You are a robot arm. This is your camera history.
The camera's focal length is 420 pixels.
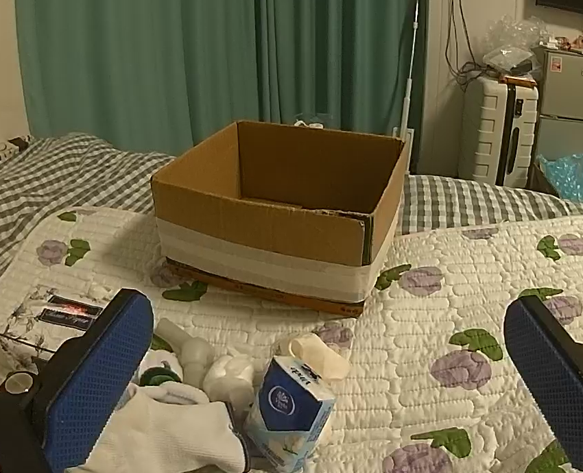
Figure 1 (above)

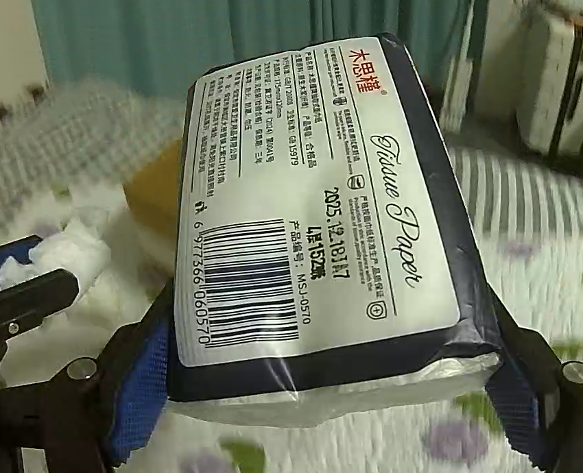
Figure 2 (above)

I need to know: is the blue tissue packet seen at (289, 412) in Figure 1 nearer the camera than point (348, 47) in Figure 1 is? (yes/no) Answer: yes
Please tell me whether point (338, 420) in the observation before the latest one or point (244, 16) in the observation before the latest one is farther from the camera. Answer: point (244, 16) in the observation before the latest one
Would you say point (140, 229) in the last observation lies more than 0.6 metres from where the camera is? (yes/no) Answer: no
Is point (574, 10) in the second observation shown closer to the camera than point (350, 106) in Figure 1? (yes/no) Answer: yes
